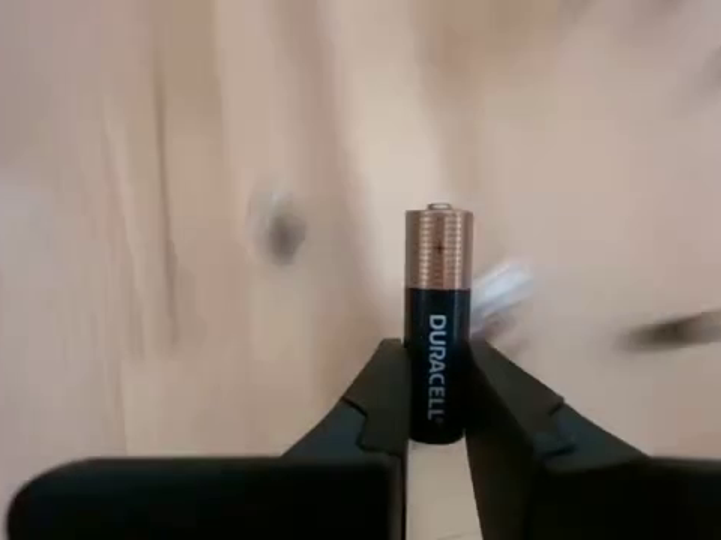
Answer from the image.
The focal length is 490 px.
When you look at this photo, can you tell me which of the two, the point at (113, 123) or the battery at pixel (437, 324), is positioned farther away from the camera that took it?
A. the battery at pixel (437, 324) B. the point at (113, 123)
Answer:
B
How far are the battery at pixel (437, 324) and the point at (616, 152) from each other?
A. 151 millimetres B. 241 millimetres
Answer:
A
From this vantage point, how far off is the point at (715, 189)?
A. 884 millimetres B. 532 millimetres C. 192 millimetres D. 320 millimetres
Answer:
C
i need the depth for the point at (196, 353)
A. 126 millimetres B. 180 millimetres
Answer:
B
Find the distance between the point at (227, 242) and the camera.
A. 266 millimetres B. 188 millimetres
Answer:
B
Is distance camera to the point at (616, 152) smaller than 110 millimetres?
A. No B. Yes
Answer:
A
